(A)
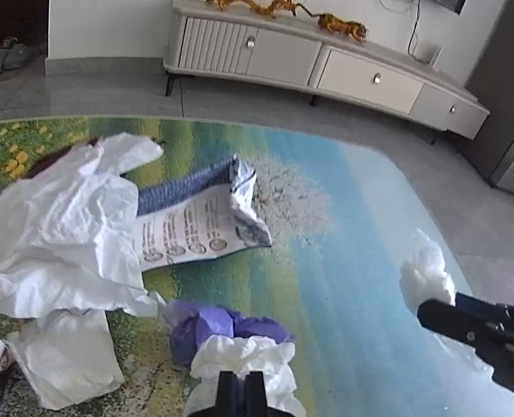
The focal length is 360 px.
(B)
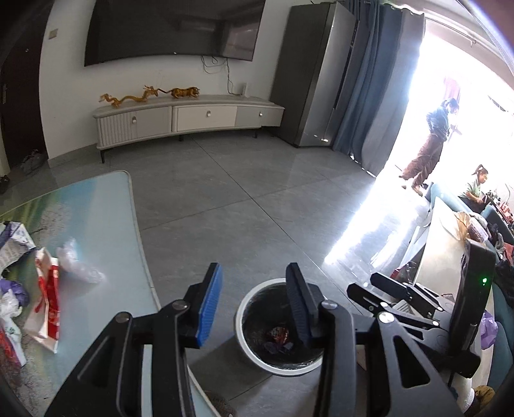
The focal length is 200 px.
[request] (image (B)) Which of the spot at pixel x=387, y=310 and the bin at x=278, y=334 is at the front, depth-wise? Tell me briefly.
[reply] Going with the spot at pixel x=387, y=310.
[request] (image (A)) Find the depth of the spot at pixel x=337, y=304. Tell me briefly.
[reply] Maybe 23.2cm.
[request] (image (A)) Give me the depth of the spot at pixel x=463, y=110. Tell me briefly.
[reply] 177.5cm from the camera.
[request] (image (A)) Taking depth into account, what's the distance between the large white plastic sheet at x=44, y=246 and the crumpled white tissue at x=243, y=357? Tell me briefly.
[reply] Looks like 10.0cm.
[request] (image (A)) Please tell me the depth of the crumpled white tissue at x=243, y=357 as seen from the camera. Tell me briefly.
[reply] Close to 12.7cm.
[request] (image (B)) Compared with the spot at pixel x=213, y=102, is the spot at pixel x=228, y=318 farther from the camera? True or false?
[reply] false
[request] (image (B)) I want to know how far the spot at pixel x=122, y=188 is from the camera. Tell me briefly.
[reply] About 32.0cm from the camera.
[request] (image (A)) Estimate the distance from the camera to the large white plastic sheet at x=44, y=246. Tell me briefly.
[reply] About 13.8cm from the camera.
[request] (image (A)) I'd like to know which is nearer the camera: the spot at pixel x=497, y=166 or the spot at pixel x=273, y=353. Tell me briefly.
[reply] The spot at pixel x=273, y=353.
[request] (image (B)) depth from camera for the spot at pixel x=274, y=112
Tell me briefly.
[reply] Depth: 184.6cm.
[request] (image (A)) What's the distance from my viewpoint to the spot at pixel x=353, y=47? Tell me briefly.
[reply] 147.4cm or so.
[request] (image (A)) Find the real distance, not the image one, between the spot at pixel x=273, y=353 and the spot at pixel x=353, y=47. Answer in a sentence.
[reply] It comes to 162.5cm.
